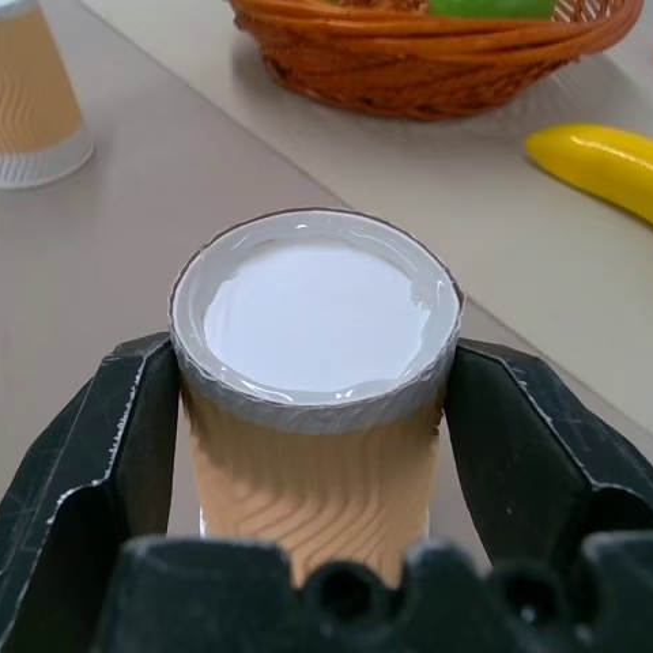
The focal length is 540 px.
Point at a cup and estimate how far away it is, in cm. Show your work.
Position in the image: (317, 316)
Edge pixels: (182, 375), (440, 416)
Size in pixels = √((440 − 182)² + (416 − 375)²) = 261 px
True size ≈ 4.6 cm
Depth = focal length × true size ÷ size in pixels = 540 × 4.6 ÷ 261 = 9.5 cm
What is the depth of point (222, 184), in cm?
29.7
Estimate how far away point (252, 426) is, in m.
0.09
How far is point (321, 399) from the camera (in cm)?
8.2
